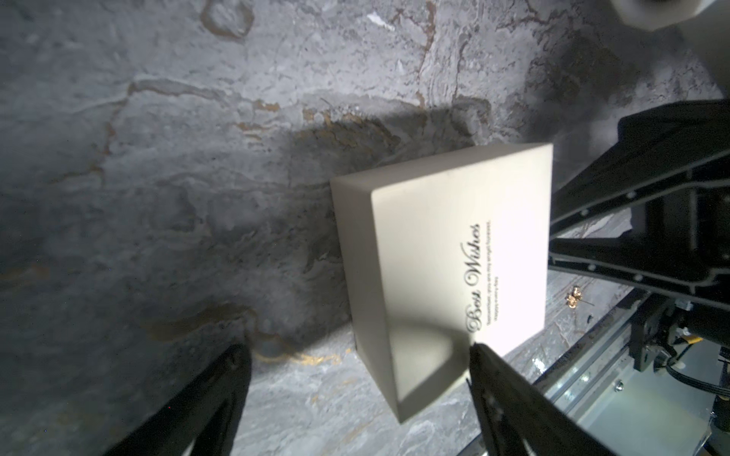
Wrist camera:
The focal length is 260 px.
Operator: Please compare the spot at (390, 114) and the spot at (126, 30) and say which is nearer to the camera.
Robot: The spot at (126, 30)
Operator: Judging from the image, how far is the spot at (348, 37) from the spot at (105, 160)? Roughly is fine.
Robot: About 8 cm
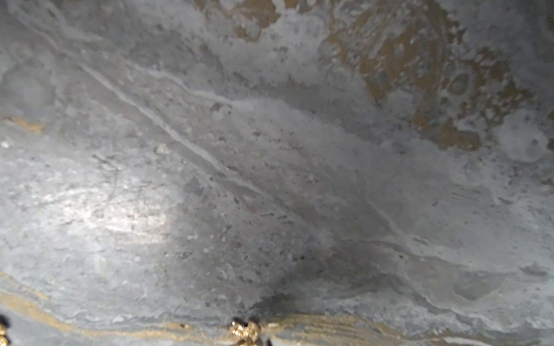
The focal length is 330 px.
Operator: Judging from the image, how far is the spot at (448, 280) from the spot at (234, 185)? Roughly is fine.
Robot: About 8 cm
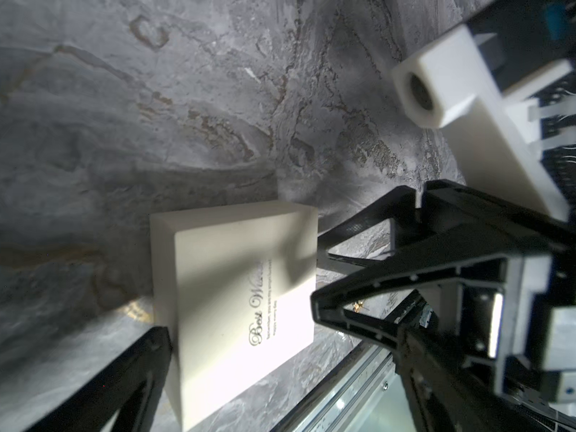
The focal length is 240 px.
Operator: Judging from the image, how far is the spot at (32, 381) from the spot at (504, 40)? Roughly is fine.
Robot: About 22 cm
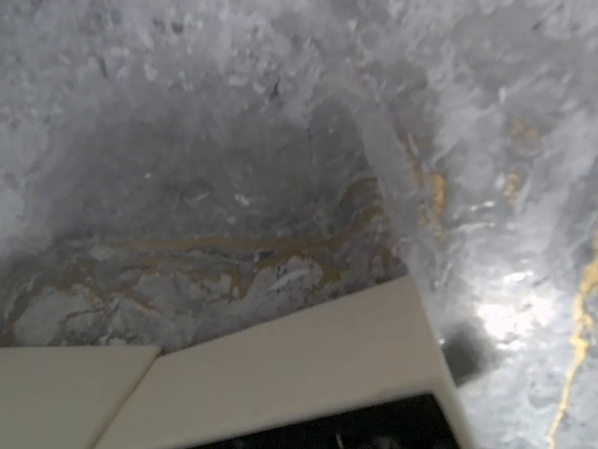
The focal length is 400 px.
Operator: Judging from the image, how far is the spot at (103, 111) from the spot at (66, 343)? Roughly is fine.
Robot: About 6 cm
